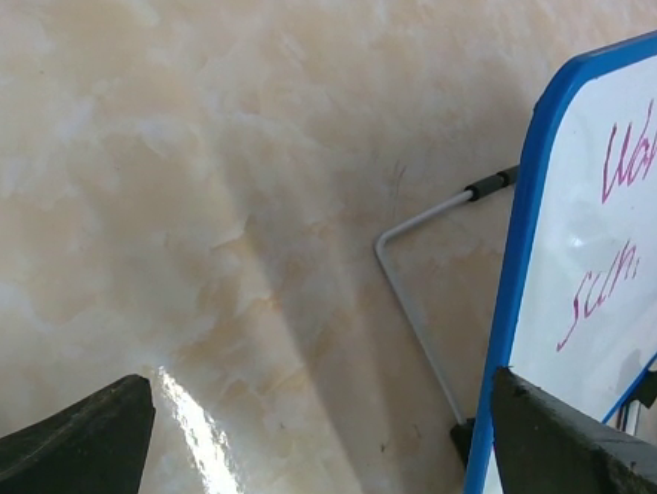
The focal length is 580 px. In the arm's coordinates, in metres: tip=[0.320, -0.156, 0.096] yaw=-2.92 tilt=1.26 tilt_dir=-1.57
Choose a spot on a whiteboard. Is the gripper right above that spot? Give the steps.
Whiteboard: at (648, 122)
Going straight down, the gripper lands at: (193, 423)
Offset right in the image ≈ 0.095 m
Offset up in the image ≈ 0.088 m
Image right, in the arm's axes = (cos(yaw), sin(yaw)) = (cos(-2.92), sin(-2.92)) = (-0.976, -0.220)
Image up, in the arm's axes = (-sin(yaw), cos(yaw)) = (0.220, -0.976)
Move = offset right × image right + offset up × image up = 0.095 × (-0.976, -0.220) + 0.088 × (0.220, -0.976) = (-0.073, -0.107) m
Goal = tip + move = (0.320, -0.156) + (-0.073, -0.107) = (0.247, -0.263) m
Length of the move = √((-0.073)² + (-0.107)²) = 0.130 m
Lined up (within 0.02 m)? 0.130 ≥ 0.02, so no
